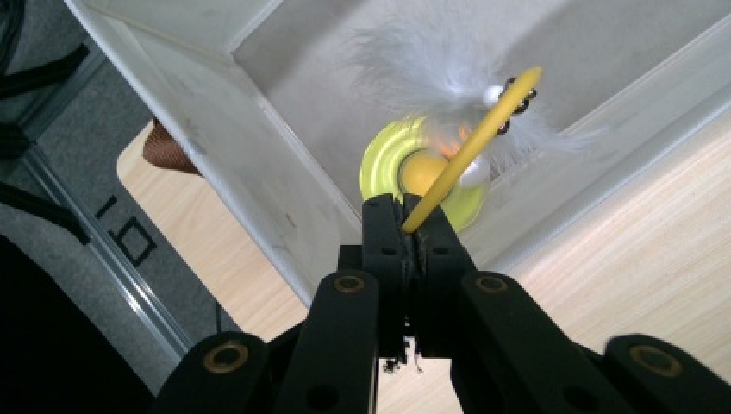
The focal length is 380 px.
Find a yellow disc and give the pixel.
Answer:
[388,159]

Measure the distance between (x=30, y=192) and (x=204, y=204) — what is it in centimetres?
119.0

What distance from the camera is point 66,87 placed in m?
1.116

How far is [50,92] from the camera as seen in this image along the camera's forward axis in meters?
1.117

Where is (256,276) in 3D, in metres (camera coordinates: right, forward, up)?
(-0.120, 0.408, -0.076)

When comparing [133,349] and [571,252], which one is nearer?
[571,252]

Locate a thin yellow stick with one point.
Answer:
(469,150)

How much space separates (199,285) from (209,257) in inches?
31.88

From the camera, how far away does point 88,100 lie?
44.20 inches

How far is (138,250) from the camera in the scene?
45.39 inches

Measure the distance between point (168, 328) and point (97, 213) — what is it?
424 mm

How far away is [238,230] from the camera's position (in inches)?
15.97

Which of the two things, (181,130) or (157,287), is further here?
(157,287)

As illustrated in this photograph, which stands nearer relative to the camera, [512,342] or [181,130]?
[512,342]

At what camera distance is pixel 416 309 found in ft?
0.286

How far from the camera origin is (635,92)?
0.317 metres

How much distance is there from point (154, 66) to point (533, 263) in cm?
34.9

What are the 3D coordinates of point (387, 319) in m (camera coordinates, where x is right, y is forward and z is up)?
(0.005, 0.086, -0.026)

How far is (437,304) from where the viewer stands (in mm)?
83
